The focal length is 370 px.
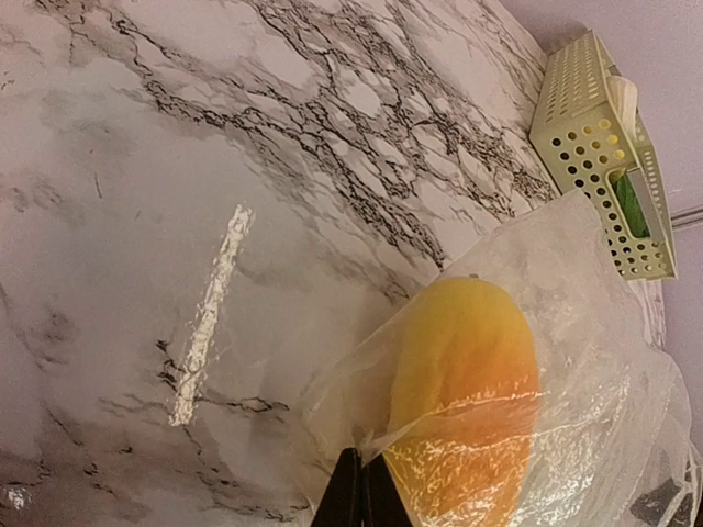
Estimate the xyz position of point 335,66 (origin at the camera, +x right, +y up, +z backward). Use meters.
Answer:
(-0.012, 0.103, -0.167)

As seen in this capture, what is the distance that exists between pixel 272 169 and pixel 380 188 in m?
0.053

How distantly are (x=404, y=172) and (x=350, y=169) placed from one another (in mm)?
34

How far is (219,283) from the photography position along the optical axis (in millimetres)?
117

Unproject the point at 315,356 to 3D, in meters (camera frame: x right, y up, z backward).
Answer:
(-0.016, -0.031, -0.132)

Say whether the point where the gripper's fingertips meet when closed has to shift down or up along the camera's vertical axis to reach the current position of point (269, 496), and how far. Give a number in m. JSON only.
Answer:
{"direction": "down", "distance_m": 0.025}

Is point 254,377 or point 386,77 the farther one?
point 386,77

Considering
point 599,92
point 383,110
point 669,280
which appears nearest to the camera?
point 383,110

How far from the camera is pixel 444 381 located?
0.109 metres

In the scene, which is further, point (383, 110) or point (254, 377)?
point (383, 110)

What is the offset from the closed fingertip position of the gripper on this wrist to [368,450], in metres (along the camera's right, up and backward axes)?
(0.002, 0.007, 0.005)

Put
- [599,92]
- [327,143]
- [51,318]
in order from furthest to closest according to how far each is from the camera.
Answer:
[599,92] > [327,143] > [51,318]

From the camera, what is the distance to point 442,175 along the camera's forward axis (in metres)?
0.198

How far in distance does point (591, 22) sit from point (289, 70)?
486 mm

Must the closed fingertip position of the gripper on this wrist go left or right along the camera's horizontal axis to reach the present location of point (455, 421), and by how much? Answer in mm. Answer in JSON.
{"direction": "right", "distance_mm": 29}

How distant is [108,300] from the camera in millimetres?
94

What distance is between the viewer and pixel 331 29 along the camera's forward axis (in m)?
0.172

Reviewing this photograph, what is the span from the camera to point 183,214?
113 mm

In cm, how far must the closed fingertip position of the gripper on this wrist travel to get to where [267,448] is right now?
3.9

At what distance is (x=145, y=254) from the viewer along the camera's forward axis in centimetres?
10.4

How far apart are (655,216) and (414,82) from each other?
0.232 m

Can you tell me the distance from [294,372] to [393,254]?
0.227 feet

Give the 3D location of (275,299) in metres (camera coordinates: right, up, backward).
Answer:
(-0.029, -0.010, -0.128)

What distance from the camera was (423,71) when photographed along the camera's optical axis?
21.3 centimetres

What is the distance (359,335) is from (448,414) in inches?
2.02

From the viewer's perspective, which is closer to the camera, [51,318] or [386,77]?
[51,318]

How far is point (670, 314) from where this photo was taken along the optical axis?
62.0 centimetres
